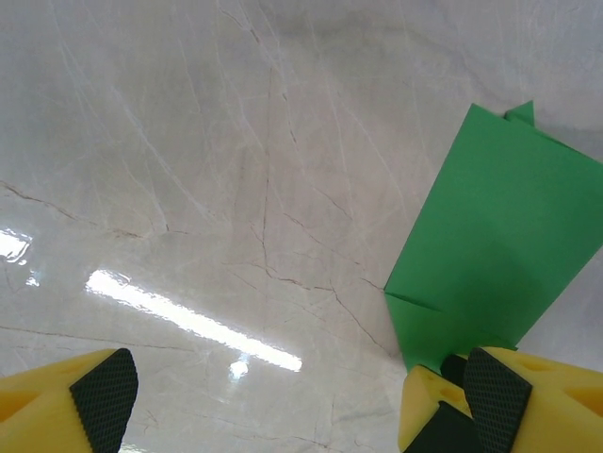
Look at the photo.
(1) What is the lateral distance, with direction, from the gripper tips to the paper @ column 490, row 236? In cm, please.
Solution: right by 10.5
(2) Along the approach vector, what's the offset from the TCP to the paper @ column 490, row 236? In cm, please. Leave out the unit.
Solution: 10.9
